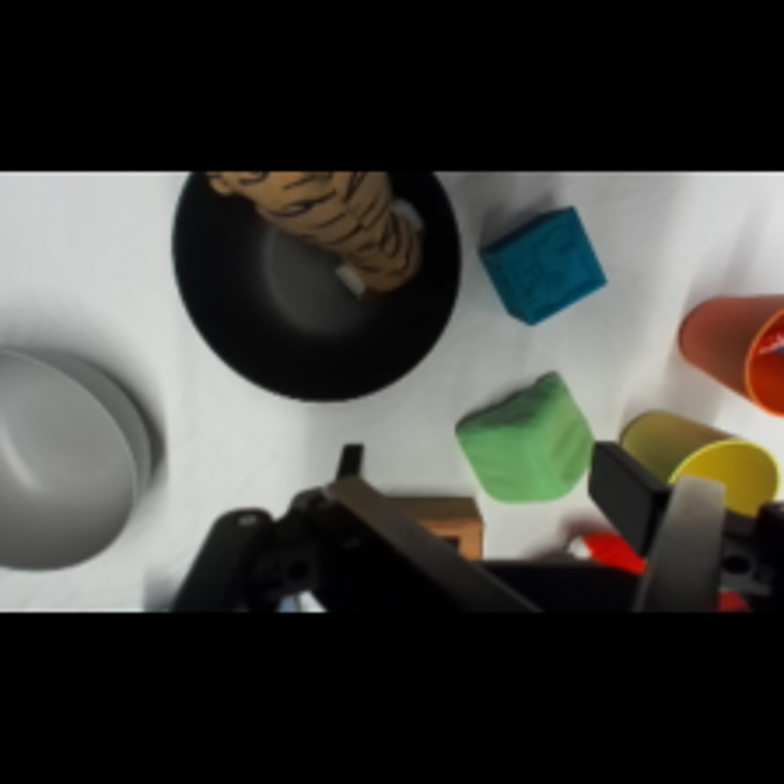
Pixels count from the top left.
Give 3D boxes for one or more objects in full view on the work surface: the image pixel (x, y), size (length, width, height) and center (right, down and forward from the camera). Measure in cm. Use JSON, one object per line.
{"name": "green block", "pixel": [533, 446], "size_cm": [9.7, 7.9, 4.8], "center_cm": [11.0, 4.3, 33.9]}

